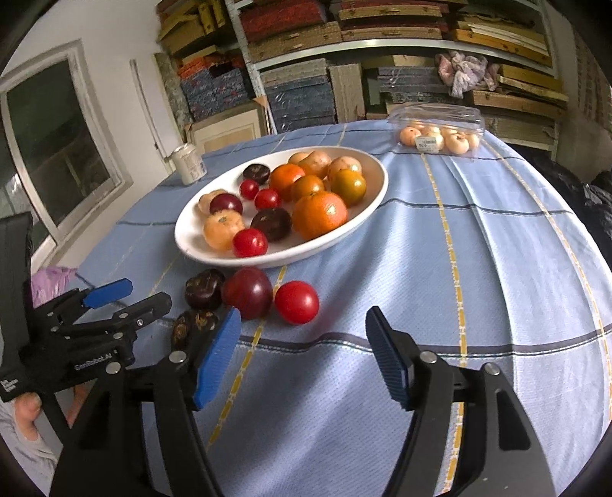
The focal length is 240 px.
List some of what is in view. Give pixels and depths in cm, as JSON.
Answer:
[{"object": "dark purple fruit", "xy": [204, 288], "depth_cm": 19.0}, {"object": "dark red plum", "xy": [247, 292], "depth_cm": 16.3}, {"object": "white plate", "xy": [377, 191], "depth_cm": 22.1}, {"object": "red tomato", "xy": [296, 301], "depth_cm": 15.9}, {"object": "blue checked tablecloth", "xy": [497, 267], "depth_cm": 15.2}]

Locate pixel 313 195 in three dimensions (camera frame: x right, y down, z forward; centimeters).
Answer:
(1.0, -4.8, 19.7)

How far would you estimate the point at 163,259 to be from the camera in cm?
28.4

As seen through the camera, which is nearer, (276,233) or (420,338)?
(420,338)

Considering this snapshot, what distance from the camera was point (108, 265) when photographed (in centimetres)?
32.3

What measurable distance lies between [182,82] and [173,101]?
18.5cm

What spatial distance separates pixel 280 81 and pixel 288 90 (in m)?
0.082

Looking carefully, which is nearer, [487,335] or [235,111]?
[487,335]

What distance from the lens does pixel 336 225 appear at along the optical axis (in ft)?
0.628

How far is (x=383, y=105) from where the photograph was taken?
3.690 ft

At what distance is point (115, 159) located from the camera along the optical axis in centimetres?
104.8

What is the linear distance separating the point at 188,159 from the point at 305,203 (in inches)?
15.85

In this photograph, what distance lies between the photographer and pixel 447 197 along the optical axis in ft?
0.782

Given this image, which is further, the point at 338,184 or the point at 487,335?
the point at 338,184

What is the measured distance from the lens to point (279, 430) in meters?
0.112

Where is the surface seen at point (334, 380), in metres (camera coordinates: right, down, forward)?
(0.020, 0.078, 0.126)

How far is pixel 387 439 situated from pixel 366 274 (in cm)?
12.3

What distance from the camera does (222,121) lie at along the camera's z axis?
128.2 centimetres
